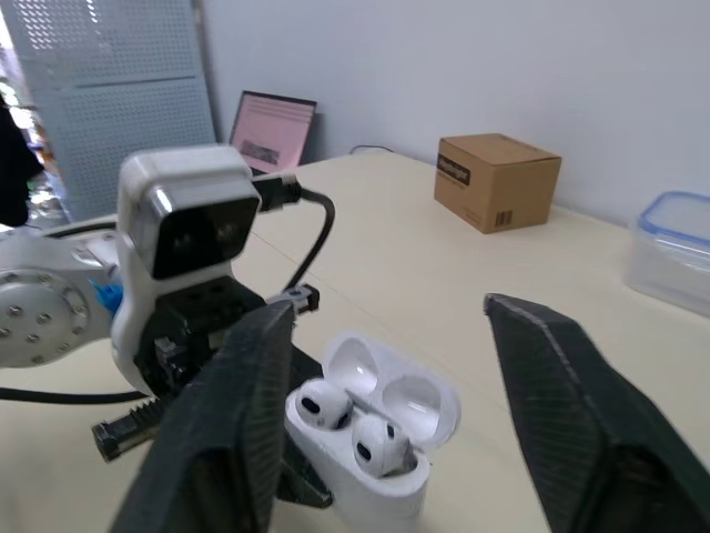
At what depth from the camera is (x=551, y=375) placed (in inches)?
2.78

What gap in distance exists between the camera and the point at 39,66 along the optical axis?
3.763ft

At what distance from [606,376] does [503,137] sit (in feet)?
2.026

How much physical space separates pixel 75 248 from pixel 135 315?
8.3 centimetres

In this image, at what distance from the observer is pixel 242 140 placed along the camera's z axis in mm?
1254

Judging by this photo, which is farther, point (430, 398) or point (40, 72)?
point (40, 72)

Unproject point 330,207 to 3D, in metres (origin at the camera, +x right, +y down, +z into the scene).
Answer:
(-0.016, -0.036, 0.252)

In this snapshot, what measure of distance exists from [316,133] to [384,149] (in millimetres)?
243

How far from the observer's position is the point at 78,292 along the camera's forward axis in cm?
21.8

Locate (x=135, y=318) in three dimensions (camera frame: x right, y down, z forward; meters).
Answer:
(-0.094, 0.021, 0.182)

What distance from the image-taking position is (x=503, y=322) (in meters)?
0.092

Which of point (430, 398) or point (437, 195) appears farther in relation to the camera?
point (437, 195)

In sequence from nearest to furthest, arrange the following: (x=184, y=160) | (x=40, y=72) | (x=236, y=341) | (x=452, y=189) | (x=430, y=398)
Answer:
(x=236, y=341)
(x=430, y=398)
(x=184, y=160)
(x=452, y=189)
(x=40, y=72)

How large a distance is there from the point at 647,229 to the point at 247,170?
1.358 ft

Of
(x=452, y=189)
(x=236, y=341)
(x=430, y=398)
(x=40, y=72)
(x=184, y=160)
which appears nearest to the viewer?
(x=236, y=341)

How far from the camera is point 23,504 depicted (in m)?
0.252

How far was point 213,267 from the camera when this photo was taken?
18.8 cm

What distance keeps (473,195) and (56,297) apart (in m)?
0.480

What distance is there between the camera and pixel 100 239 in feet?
0.789

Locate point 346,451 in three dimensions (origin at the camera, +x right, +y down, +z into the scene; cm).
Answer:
(-0.3, 5.1, 12.0)

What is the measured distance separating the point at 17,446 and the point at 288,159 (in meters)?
0.913

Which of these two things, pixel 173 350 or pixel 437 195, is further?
pixel 437 195

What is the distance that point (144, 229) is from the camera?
0.154 m
